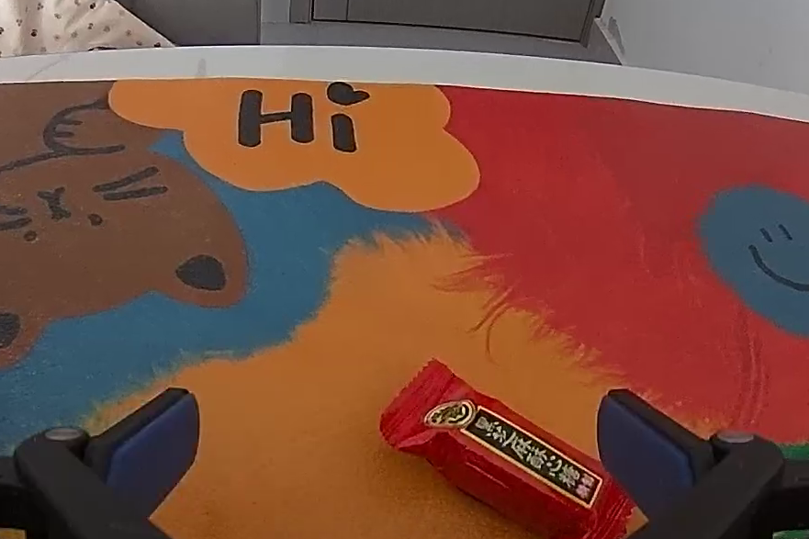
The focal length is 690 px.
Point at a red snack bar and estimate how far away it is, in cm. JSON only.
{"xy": [504, 461], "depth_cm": 15.6}
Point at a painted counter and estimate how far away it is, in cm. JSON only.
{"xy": [591, 218], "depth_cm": 25.1}
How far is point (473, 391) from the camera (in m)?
0.17
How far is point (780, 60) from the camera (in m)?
1.00
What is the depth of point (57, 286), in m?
0.20
